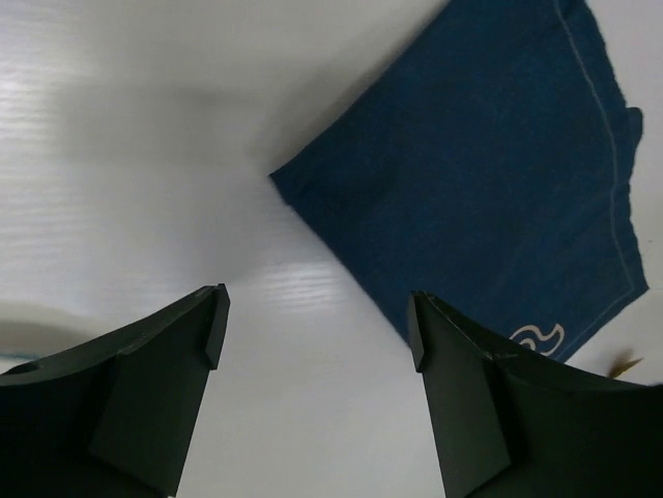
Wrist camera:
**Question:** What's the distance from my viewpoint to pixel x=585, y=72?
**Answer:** Estimated at 26.6 centimetres.

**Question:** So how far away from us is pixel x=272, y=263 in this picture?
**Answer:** Estimated at 23.1 centimetres.

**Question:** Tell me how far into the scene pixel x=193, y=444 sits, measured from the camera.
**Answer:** Pixel x=193, y=444 sits about 26.1 centimetres away.

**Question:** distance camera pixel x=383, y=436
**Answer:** Around 34.1 centimetres.

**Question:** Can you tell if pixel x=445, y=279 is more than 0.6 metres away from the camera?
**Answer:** No.

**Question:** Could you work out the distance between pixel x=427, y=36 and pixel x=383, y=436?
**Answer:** ~29.7 centimetres

